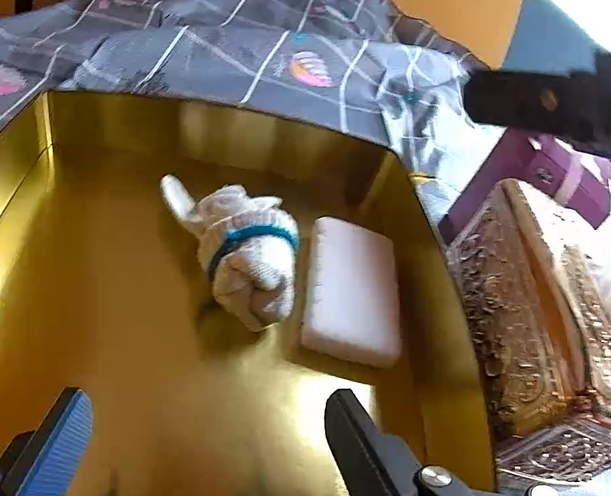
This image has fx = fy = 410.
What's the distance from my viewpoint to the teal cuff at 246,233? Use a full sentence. From the lens, the teal cuff at 246,233 is about 202 millimetres away.
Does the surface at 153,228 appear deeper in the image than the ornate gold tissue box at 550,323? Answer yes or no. yes
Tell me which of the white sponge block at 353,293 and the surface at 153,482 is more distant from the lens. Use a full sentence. Of the pair the white sponge block at 353,293 and the surface at 153,482, the one farther out is the white sponge block at 353,293.
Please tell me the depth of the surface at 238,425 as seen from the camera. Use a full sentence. The surface at 238,425 has a depth from the camera of 182 millimetres.
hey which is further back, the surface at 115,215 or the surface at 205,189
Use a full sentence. Comparing how far the surface at 115,215 and the surface at 205,189 are from the camera, the farther is the surface at 205,189.
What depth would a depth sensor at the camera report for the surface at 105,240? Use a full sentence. Relative to the camera, the surface at 105,240 sits at a depth of 229 millimetres.
